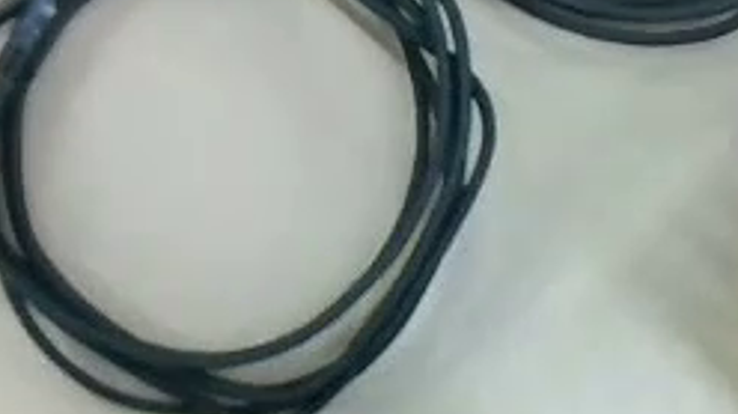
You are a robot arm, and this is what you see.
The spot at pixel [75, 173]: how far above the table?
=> 0.0 centimetres
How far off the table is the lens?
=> 32.7 centimetres
